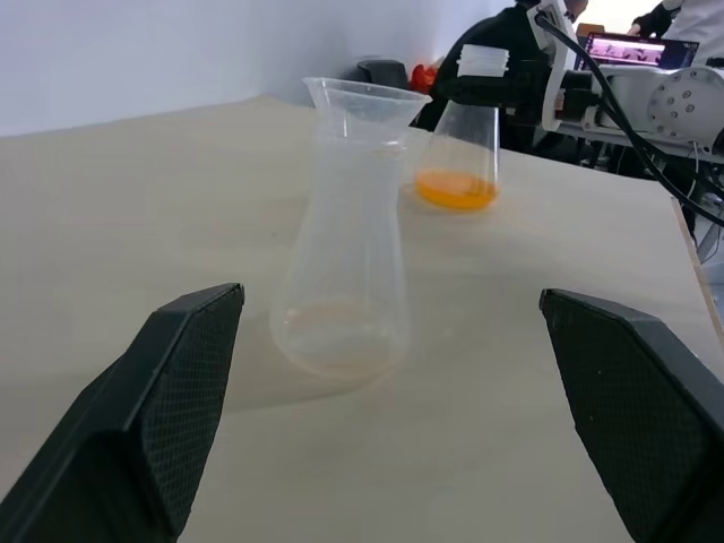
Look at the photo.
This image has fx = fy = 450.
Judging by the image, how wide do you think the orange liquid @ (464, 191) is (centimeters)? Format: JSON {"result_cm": 4}
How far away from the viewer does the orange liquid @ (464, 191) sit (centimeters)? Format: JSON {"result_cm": 44}
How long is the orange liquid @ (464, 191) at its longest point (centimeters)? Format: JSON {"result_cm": 8}
